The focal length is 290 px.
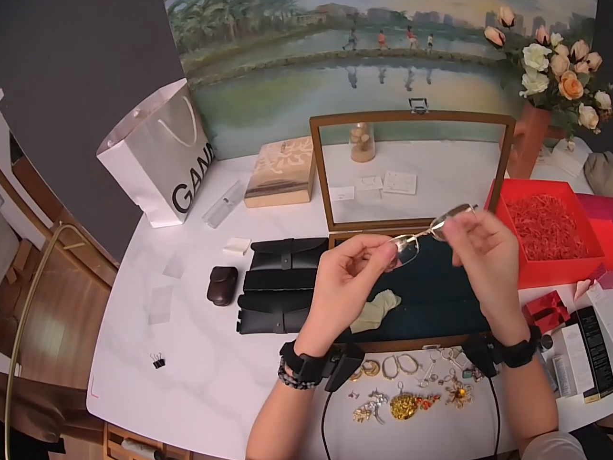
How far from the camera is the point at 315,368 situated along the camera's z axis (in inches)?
12.41

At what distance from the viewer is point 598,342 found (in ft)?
1.000

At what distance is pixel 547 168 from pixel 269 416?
967mm

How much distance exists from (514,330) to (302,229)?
0.498m

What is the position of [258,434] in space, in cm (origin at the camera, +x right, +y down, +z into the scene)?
(-7.6, 26.9, 32.1)

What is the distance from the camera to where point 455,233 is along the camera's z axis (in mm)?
265

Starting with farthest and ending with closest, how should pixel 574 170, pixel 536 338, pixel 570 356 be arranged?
pixel 574 170 → pixel 570 356 → pixel 536 338

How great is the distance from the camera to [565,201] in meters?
0.498

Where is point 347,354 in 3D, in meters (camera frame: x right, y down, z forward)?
(0.046, 0.147, 0.322)

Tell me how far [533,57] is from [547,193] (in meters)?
0.328

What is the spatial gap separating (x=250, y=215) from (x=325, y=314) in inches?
18.98

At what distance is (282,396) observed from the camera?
0.316 metres

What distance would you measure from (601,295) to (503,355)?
14.21 inches

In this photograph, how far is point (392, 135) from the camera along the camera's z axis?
82.3cm

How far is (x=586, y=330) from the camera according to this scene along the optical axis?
1.074 feet

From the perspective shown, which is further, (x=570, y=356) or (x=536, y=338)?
(x=570, y=356)

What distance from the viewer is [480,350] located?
283mm

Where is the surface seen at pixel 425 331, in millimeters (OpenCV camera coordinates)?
(206, 177, 461)

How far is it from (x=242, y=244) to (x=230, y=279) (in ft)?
0.374

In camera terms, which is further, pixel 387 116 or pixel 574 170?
pixel 574 170

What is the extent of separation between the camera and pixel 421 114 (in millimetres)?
421

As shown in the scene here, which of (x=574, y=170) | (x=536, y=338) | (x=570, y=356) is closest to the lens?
(x=536, y=338)

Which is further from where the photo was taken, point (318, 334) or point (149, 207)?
point (149, 207)
